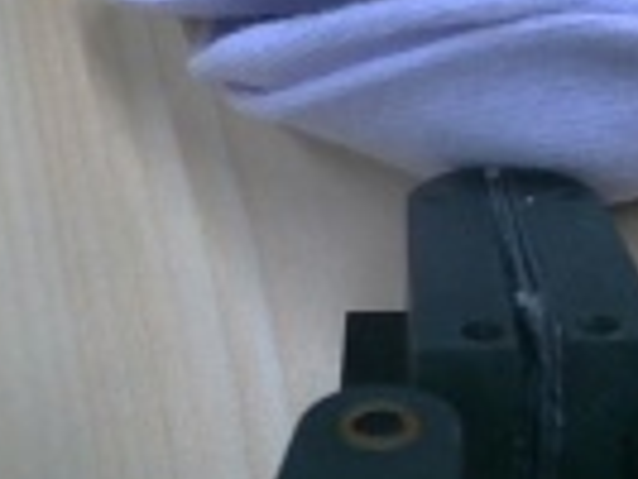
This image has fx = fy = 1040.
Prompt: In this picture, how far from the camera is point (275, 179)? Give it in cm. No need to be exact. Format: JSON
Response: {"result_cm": 13}

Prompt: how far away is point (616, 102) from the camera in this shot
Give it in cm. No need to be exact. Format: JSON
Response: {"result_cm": 9}

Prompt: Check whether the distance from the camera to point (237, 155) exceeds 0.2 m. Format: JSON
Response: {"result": false}

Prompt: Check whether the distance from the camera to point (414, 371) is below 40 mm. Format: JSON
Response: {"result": false}

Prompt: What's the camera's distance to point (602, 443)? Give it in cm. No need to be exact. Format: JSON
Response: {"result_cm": 8}

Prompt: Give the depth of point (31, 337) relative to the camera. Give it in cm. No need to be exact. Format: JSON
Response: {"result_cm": 13}

